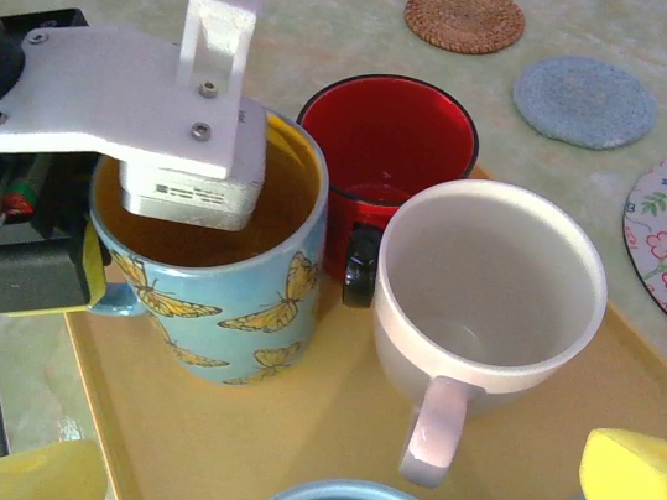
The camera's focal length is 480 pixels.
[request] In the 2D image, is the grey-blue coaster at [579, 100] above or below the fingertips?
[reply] above
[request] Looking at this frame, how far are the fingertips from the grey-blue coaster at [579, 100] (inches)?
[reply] about 14.8 in
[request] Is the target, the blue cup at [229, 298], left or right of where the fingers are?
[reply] left
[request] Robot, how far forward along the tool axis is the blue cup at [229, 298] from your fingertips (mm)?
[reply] about 80 mm
